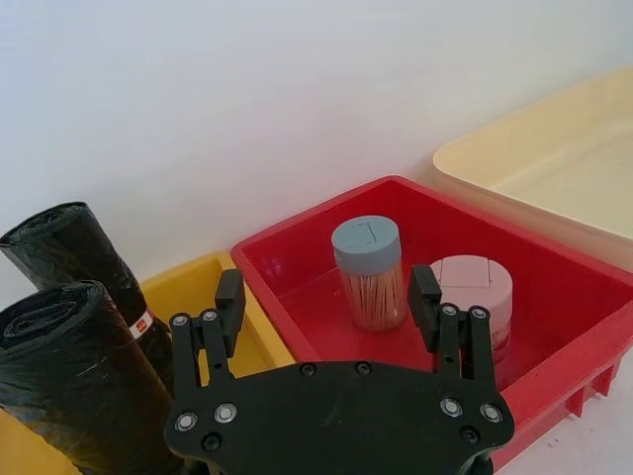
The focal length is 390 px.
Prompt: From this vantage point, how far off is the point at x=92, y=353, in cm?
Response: 14.3

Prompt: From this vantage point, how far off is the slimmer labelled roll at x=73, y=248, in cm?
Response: 22.0

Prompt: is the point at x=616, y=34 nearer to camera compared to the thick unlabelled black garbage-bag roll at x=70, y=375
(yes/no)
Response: No

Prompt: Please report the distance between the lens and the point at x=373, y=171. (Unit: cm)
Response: 39.9

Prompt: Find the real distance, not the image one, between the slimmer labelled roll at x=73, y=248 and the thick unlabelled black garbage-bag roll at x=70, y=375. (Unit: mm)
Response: 104

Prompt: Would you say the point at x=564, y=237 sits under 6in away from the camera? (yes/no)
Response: No

